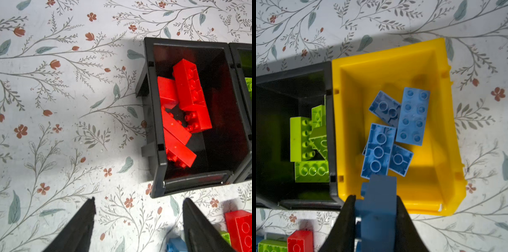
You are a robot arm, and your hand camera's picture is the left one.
The red-filled black bin located at (x=187, y=43) sideways from the fingers: how far?
Answer: right: 6 centimetres
if the hand moves 9.7 centimetres straight ahead, does it still fall short of the red-filled black bin located at (x=187, y=43)
True or false?
Answer: true
